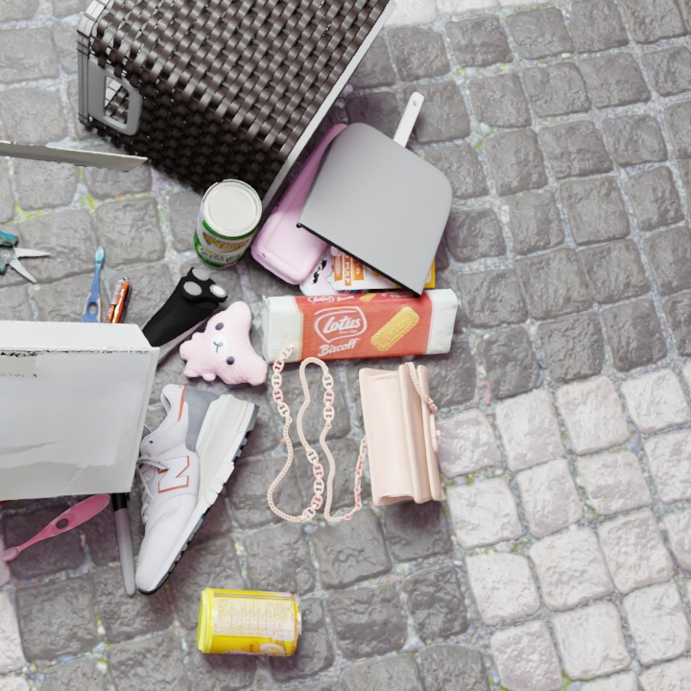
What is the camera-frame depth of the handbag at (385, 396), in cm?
100.8
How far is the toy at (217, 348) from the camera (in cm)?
100.9
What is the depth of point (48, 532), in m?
0.960
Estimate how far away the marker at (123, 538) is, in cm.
97.6
